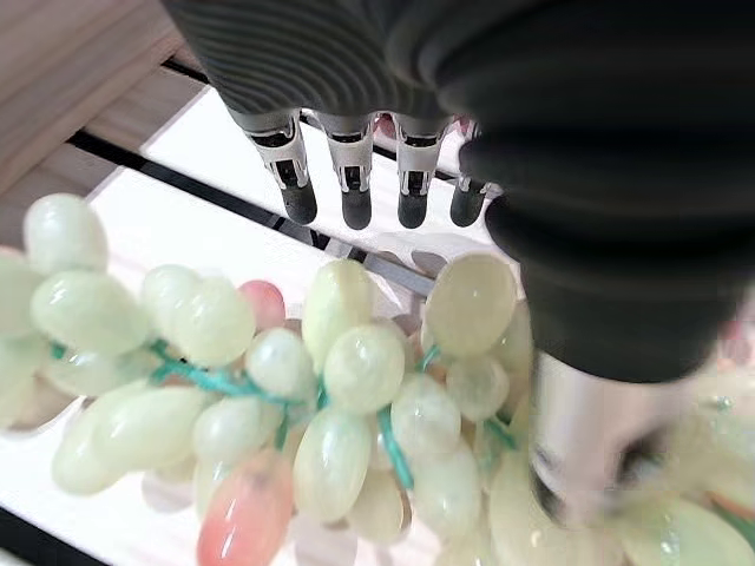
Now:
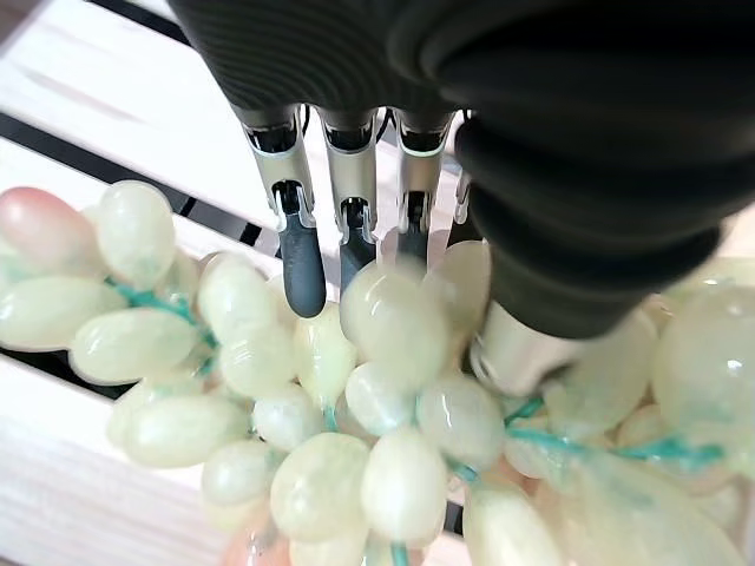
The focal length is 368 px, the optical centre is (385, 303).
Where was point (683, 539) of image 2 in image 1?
out of view
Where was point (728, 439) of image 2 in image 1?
out of view
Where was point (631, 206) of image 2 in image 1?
on the gripper
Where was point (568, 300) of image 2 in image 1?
on the gripper
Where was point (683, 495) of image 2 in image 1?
out of view
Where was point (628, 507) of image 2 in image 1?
out of view
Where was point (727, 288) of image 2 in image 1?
out of view
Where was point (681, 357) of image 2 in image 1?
out of view
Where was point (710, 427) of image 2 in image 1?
out of view
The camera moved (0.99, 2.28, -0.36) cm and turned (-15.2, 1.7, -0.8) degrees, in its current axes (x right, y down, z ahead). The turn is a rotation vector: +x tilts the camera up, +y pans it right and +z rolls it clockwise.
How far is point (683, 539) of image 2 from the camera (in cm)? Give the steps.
Match in image 1: out of view, so can't triangulate
Estimated depth: about 8.3 cm
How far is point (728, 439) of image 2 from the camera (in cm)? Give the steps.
Match in image 1: out of view, so can't triangulate
Estimated depth: about 8.5 cm
